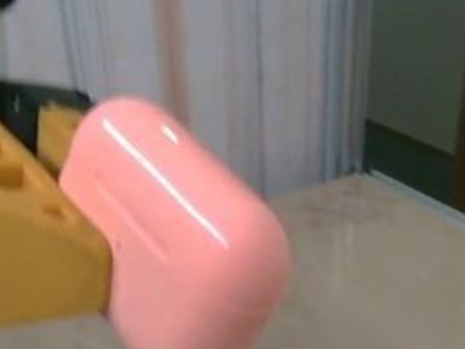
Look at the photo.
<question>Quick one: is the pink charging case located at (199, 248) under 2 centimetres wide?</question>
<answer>no</answer>
